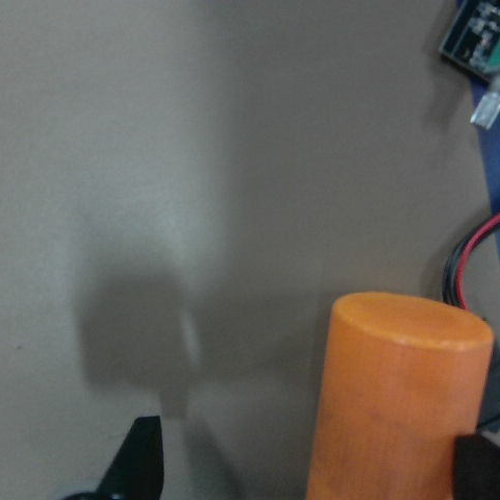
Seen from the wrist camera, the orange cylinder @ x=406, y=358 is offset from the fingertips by 2.3 cm right.
